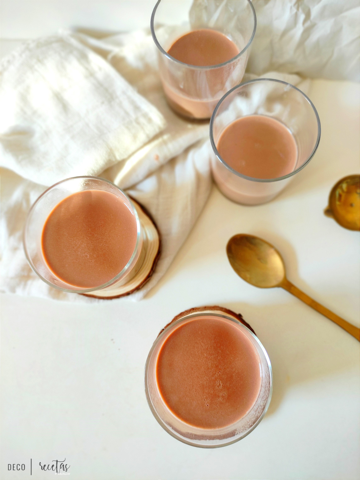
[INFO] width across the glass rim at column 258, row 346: 85 mm
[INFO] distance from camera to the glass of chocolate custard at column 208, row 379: 300 mm
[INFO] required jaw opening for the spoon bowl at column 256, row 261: 33 mm
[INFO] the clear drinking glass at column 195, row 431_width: 85 mm
